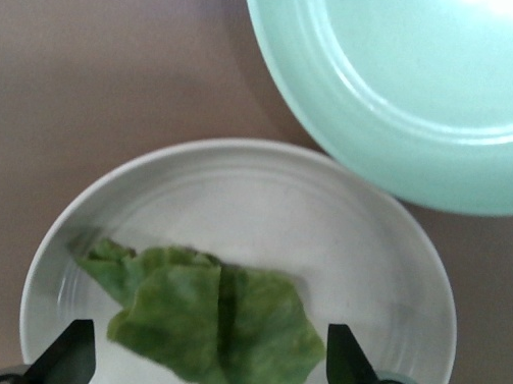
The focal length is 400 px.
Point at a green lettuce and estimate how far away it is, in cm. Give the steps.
Location: (227, 326)
Opposite edges: (90, 253), (312, 368)
Size in pixels = √((312 - 90)² + (368 - 253)²) = 250 px
Physical size ≈ 11.5 cm
Distance from the camera = focal length × physical size / size in pixels = 400 × 11.5 / 250 = 18.4 cm
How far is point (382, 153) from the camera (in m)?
0.15
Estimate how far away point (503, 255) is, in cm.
18.2
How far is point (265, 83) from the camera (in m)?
0.16
